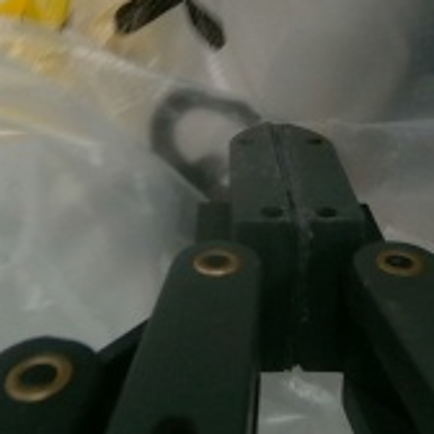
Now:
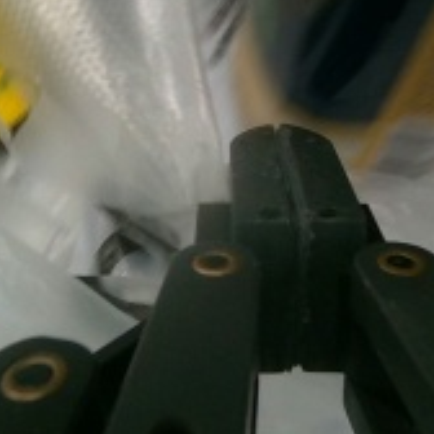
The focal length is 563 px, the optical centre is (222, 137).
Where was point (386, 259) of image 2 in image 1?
on the gripper
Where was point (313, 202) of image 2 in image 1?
on the gripper
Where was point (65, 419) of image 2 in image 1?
on the gripper
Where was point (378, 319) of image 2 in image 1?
on the gripper
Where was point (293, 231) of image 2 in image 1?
on the gripper
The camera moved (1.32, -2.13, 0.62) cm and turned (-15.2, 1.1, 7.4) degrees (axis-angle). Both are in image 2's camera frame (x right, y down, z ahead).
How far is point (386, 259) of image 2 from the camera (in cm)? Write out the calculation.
In image 1: it moves with the camera, so can't triangulate
Estimated depth ≈ 7.3 cm
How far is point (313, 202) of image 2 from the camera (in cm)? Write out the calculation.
In image 1: it moves with the camera, so can't triangulate
Estimated depth ≈ 8.3 cm
